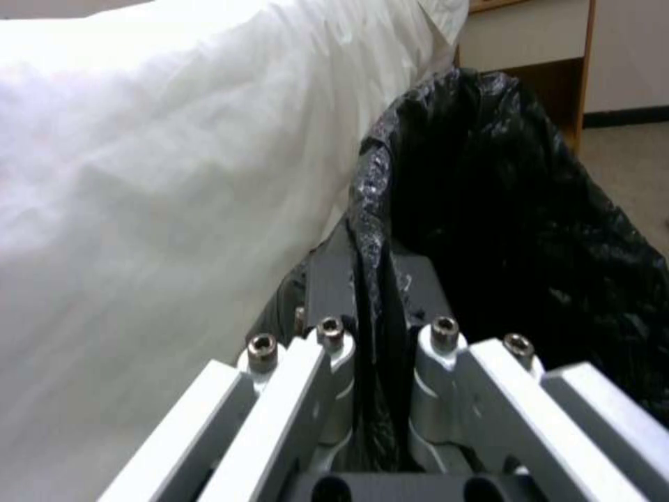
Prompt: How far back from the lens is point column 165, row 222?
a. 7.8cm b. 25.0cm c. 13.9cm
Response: b

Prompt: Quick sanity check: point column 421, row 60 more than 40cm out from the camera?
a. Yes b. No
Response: a

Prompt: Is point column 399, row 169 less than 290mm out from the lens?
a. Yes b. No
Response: a

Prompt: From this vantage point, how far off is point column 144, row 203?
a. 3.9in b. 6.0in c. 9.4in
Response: c

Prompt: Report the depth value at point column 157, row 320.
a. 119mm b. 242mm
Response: b

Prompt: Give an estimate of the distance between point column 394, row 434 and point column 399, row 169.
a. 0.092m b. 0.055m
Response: a

